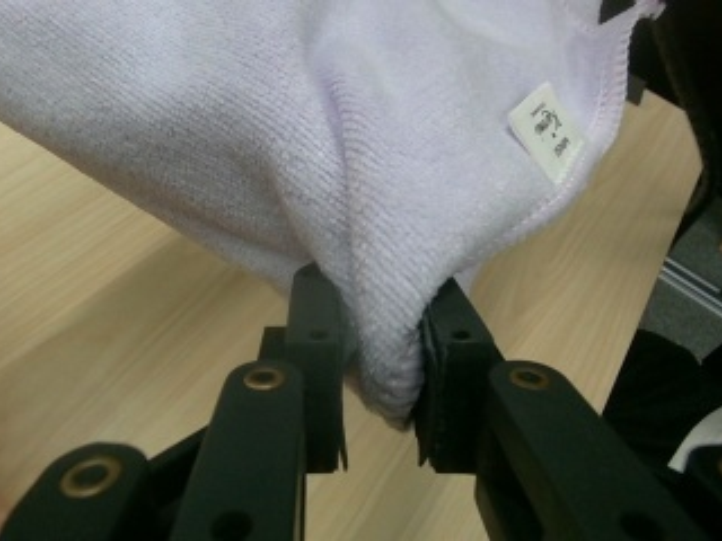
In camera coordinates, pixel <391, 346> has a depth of 0.09 meters.
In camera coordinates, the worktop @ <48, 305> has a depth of 0.25 meters.
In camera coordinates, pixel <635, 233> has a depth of 0.39 meters.
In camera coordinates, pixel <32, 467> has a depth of 0.21 meters.
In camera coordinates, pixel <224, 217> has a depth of 0.11 meters.
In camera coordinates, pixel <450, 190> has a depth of 0.10 meters.
